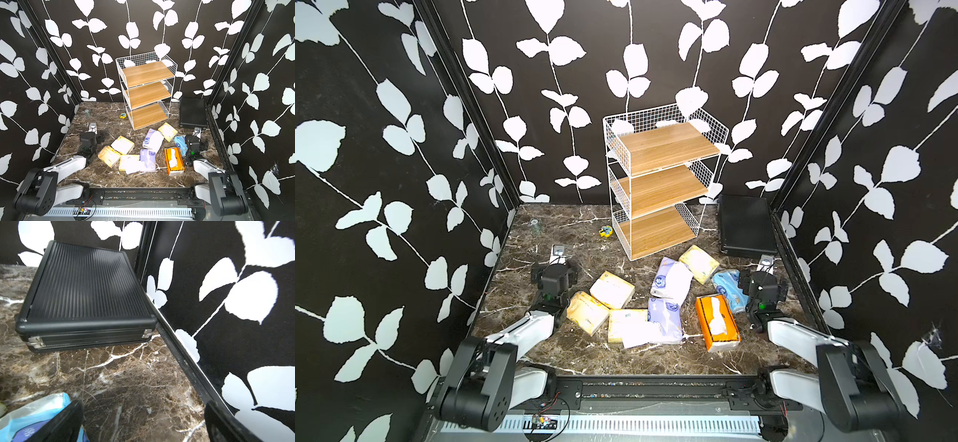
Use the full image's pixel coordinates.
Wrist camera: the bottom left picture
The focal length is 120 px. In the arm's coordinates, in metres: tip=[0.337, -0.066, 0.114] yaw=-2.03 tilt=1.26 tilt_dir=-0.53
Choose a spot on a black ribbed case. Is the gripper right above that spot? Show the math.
Black ribbed case: pixel (85, 288)
Going straight down, the gripper lands at: (123, 431)
Gap right in the image ≈ -0.105 m
Gap up in the image ≈ 0.189 m
Image right, in the arm's axes = (cos(yaw), sin(yaw)) = (cos(-2.03), sin(-2.03)) = (-0.443, -0.896)
Image up, in the arm's axes = (-sin(yaw), cos(yaw)) = (0.896, -0.443)
Move = gap right * image right + gap up * image up = -0.105 * (-0.443, -0.896) + 0.189 * (0.896, -0.443) = (0.216, 0.010) m
Goal = tip + move = (0.337, -0.066) + (0.216, 0.010) = (0.553, -0.056) m
Distance to move = sqrt(0.216^2 + 0.010^2) = 0.216 m
Lined up (within 0.02 m)? 0.216 >= 0.02, so no
